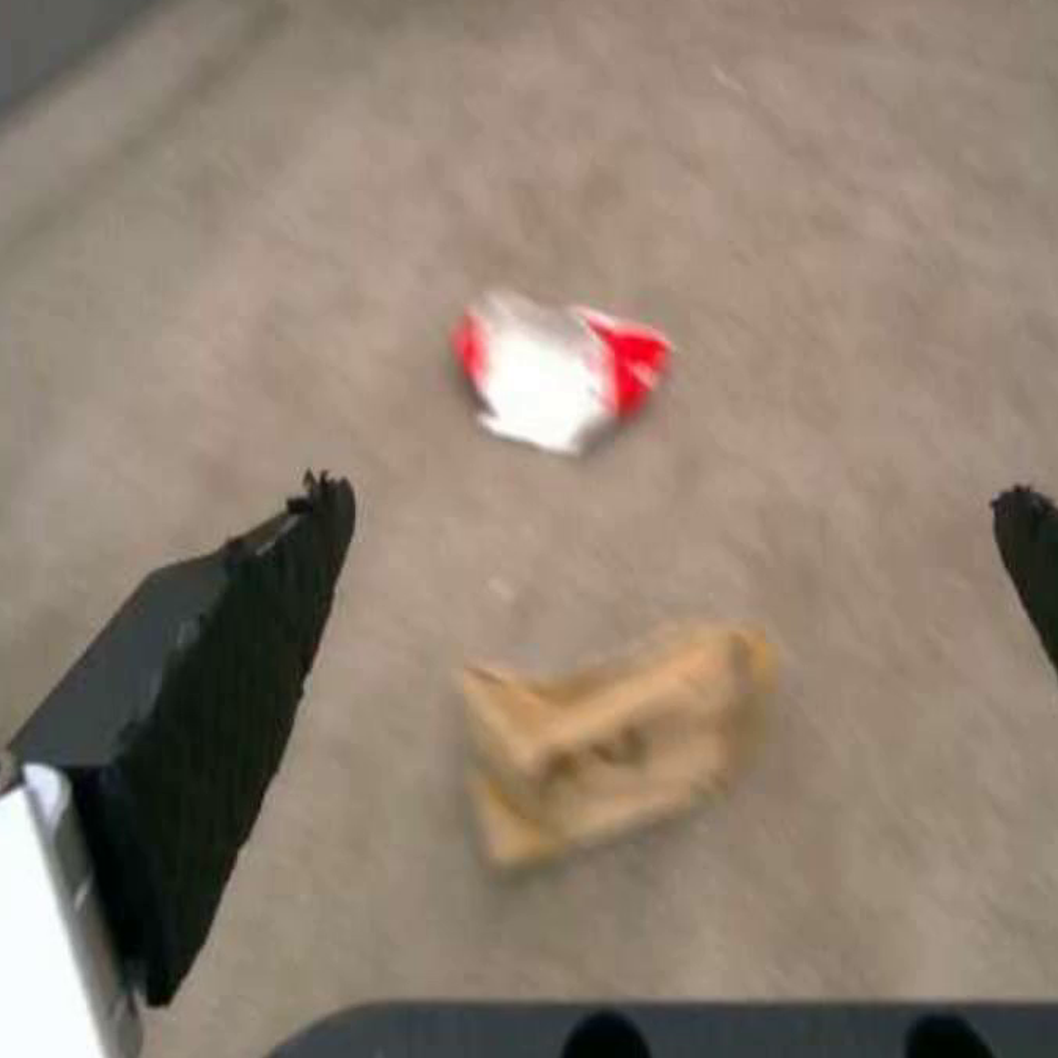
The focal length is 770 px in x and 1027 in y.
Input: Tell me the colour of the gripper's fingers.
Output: The gripper's fingers are black.
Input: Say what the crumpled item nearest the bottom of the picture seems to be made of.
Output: Paper or a thin wrapper material
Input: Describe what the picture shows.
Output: Two crumpled pieces of what looks like litter lie on a plain floor between the dark fingers of a gripper, in a slightly blurry view from above.
Input: Please report the distance between the lens and the crumpled brown paper at <615, 739>. Reply in plain English.
Output: Roughly 39.5 centimeters.
Input: How far away from the viewer does the red-and-white wrapper at <558, 373> sit? Reply in plain English.
Output: That's 57.3 centimeters.
